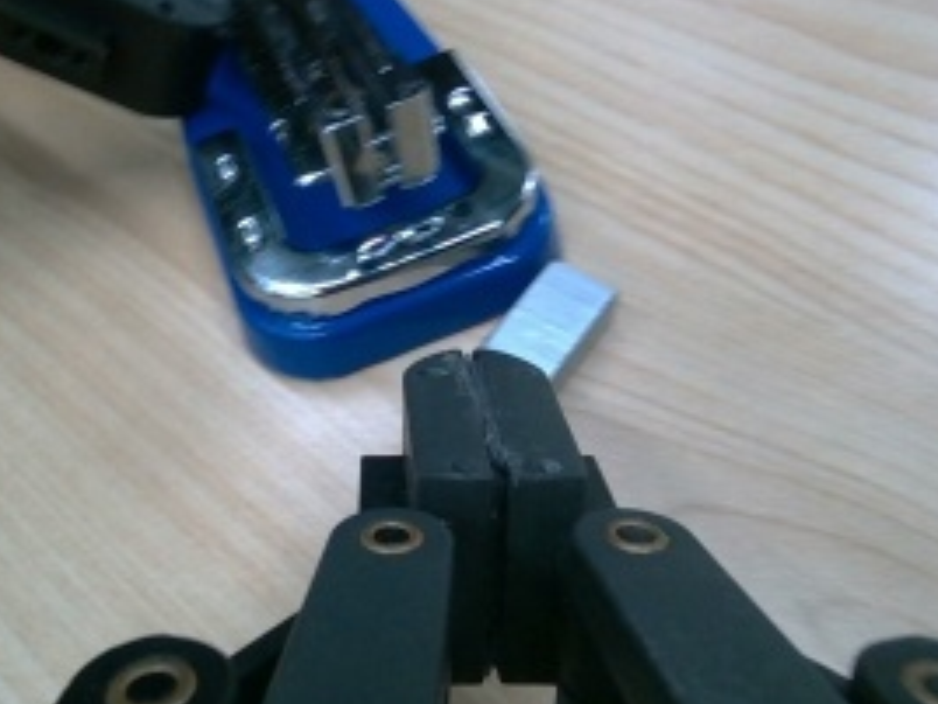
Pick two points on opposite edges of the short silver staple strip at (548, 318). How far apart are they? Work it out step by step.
Physical span ≈ 1.2 cm
Edges: (522, 298), (582, 346)
Span in pixels = √((582 − 522)² + (346 − 298)²) = 77 px
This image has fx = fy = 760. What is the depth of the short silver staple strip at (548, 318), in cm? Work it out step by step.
Depth = focal length × physical span ÷ span in pixels = 760 × 1.2 ÷ 77 = 11.8 cm
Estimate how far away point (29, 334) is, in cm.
14.2
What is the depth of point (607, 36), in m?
0.168
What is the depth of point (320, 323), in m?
0.122
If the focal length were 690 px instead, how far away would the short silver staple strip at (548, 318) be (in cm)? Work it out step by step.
Depth = focal length × physical span ÷ span in pixels = 690 × 1.2 ÷ 77 = 10.8 cm
